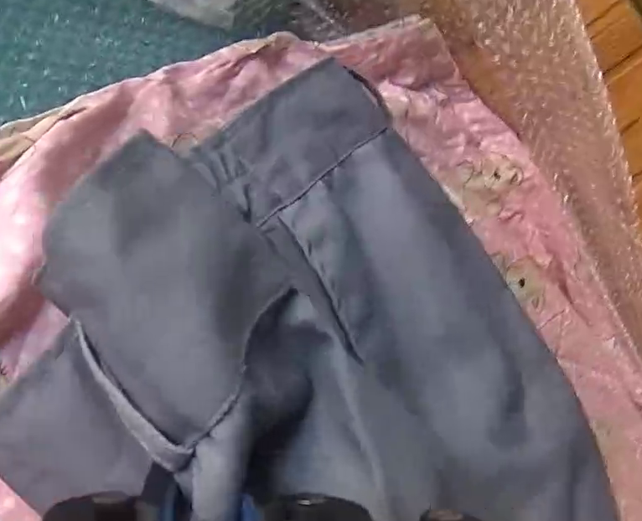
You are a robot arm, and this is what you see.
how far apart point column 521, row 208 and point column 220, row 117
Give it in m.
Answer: 0.278
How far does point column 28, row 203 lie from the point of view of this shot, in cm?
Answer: 21.4
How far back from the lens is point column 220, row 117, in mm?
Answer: 335
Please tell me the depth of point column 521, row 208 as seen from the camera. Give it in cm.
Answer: 50.1
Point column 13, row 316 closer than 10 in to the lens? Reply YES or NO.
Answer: YES
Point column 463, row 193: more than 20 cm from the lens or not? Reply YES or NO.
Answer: YES
